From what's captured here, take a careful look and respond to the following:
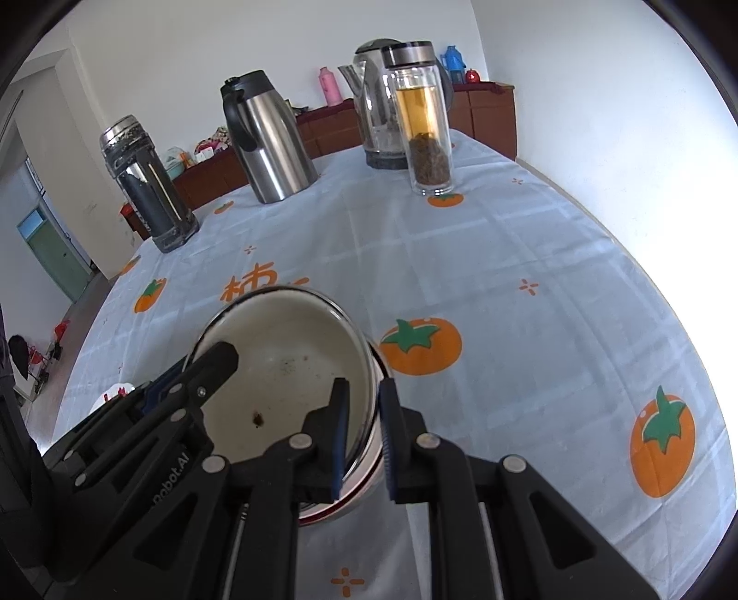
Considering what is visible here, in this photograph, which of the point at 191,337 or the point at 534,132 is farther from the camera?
the point at 534,132

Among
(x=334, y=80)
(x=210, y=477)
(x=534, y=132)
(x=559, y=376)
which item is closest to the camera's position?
(x=210, y=477)

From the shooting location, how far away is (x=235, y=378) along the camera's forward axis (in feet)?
0.472

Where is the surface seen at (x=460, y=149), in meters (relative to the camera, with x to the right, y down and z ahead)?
(0.194, -0.325, 0.458)

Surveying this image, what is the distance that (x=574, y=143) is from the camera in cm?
113.8

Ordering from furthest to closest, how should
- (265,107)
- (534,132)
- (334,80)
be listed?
(334,80) > (534,132) > (265,107)

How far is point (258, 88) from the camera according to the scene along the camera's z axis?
338mm

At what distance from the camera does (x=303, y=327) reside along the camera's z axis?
13.9 centimetres

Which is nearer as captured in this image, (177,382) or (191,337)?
(177,382)

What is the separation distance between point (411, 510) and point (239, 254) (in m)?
0.387

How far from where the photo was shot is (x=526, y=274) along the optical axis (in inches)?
9.09

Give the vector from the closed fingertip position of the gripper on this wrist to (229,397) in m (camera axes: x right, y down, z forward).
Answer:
(-0.073, 0.008, 0.010)

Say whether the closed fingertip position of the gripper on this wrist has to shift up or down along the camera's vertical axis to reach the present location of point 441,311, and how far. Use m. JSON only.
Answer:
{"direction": "up", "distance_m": 0.040}

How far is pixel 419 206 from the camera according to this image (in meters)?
0.346

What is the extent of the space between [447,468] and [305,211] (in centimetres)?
42.2

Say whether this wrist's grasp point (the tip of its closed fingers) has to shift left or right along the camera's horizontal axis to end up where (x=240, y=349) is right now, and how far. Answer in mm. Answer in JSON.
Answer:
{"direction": "left", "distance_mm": 67}

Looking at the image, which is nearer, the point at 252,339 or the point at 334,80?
the point at 252,339

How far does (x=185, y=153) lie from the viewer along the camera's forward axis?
6.423 ft

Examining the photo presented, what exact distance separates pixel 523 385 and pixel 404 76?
0.348 metres

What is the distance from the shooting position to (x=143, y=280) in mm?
470

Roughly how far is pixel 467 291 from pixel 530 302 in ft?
0.191

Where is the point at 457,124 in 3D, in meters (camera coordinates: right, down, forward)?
(0.744, -1.472, 1.718)

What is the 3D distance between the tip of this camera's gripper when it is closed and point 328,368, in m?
0.023

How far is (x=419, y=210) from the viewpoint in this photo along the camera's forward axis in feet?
1.110

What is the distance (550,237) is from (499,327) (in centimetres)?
14.6

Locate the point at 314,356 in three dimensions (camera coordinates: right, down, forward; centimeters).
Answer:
(-2.4, 2.1, 14.2)

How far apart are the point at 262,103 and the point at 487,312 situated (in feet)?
1.516
